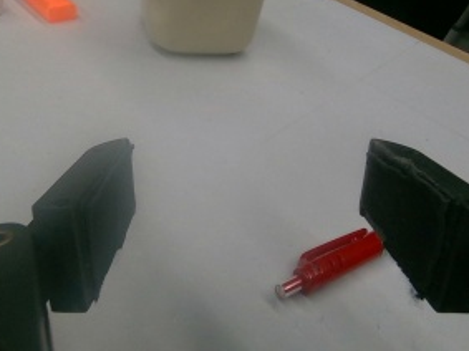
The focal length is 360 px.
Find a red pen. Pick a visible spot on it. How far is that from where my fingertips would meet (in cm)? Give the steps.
Where the fingertips would meet: pixel (248, 173), depth ≈ 11.2 cm
Red pen: pixel (338, 255), depth ≈ 15.2 cm
Ahead = object depth - fingertip depth = 15.2 - 11.2 = 4.0 cm
Right of the fingertips ≈ 4.1 cm
Down from the fingertips ≈ 3.7 cm
Straight-line distance = √(ahead² + right² + down²) = √(4.0² + 4.1² + 3.7²) = 6.8 cm
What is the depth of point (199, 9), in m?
0.24
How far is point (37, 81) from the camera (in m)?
0.21
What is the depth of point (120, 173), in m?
0.09
